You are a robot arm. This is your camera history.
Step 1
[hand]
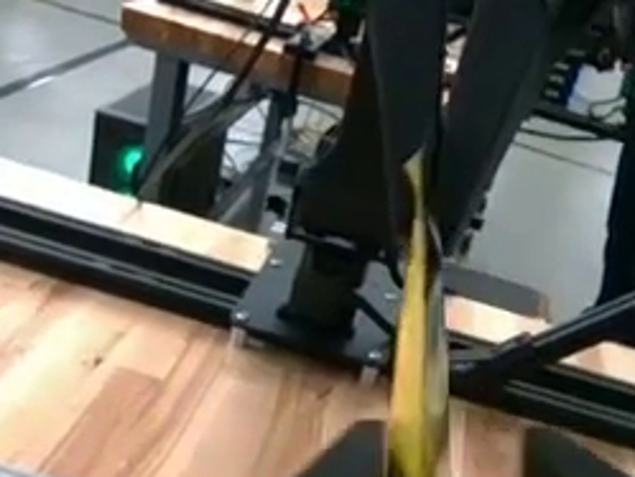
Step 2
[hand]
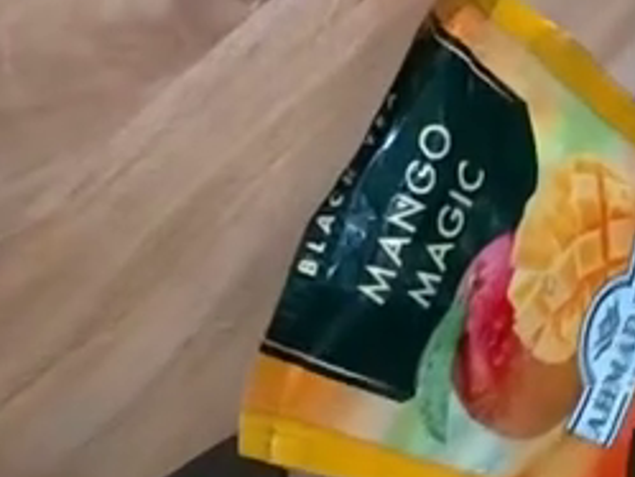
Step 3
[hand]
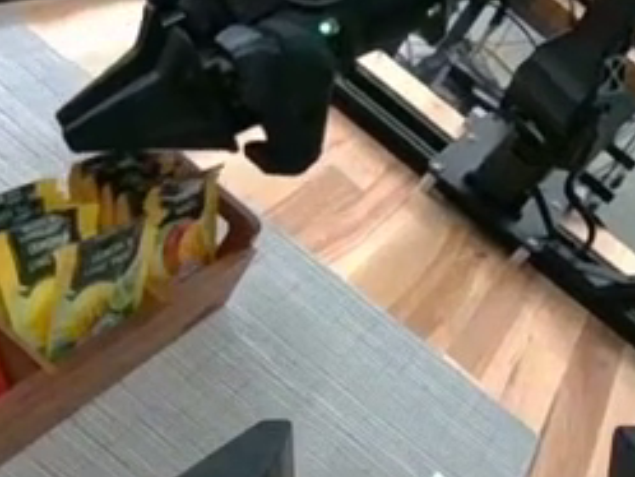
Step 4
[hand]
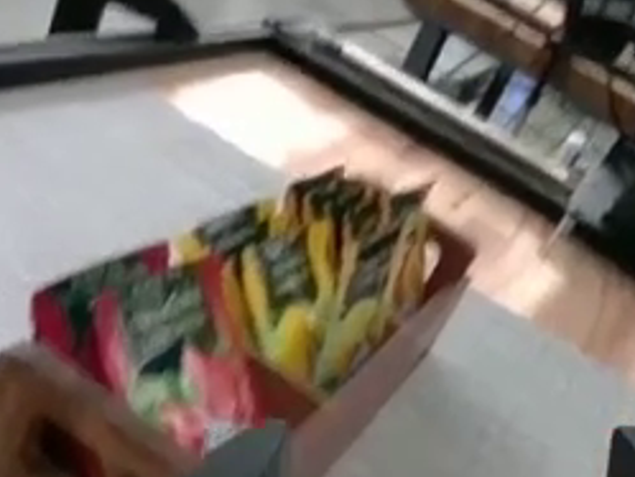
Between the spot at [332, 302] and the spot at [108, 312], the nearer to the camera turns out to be the spot at [108, 312].
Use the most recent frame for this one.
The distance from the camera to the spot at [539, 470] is 37.6cm.
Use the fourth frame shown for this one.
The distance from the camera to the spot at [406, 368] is 38.6cm.
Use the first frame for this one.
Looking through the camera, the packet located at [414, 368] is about 10.5cm away.
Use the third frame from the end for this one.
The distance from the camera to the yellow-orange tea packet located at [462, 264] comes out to 10.3cm.
